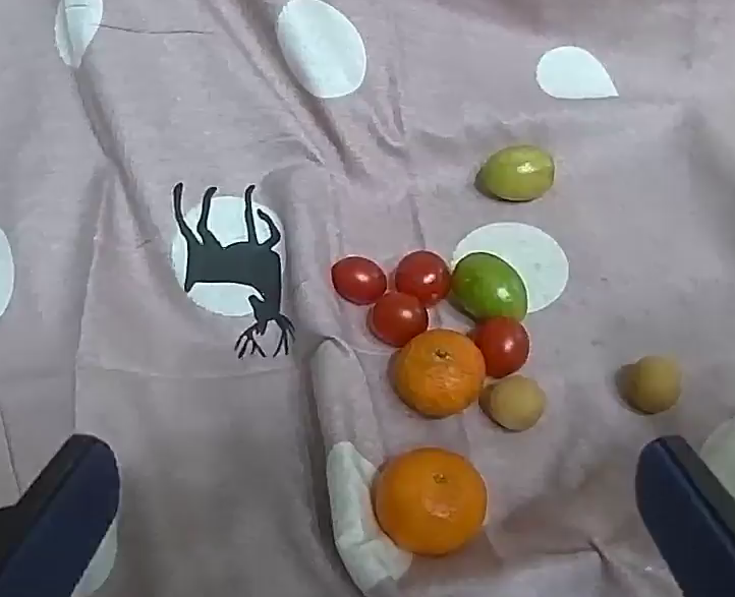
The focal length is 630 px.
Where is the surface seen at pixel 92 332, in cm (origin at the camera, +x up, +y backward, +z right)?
(-1.9, -31.1, -14.7)

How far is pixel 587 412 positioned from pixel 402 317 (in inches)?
4.14

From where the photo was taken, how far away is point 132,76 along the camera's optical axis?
0.34 meters

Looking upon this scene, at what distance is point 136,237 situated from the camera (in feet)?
1.13

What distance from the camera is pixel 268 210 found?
1.189 feet

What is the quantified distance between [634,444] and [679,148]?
22.2 cm

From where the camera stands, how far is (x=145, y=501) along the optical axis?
0.27 m

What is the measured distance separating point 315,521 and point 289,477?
0.03m

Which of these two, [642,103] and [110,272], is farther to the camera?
[642,103]

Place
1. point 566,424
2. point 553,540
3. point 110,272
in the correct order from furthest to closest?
point 110,272, point 566,424, point 553,540

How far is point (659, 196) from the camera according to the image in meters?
0.37

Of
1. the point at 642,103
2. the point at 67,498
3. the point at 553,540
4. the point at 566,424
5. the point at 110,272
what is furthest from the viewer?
the point at 642,103

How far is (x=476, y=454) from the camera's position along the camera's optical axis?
0.926 ft

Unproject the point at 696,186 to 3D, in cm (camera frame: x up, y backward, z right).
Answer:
(7.1, -36.4, 21.6)

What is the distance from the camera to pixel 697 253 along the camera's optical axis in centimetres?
34.1

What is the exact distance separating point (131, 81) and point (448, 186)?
0.697 ft

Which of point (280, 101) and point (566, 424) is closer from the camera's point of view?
point (566, 424)

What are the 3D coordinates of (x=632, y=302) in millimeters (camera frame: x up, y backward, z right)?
(-3, -329, 149)

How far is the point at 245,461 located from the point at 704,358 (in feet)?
0.79

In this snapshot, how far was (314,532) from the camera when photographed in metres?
0.26

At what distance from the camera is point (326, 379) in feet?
0.93

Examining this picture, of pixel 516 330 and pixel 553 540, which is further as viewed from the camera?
pixel 516 330

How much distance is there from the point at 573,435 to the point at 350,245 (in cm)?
17.4
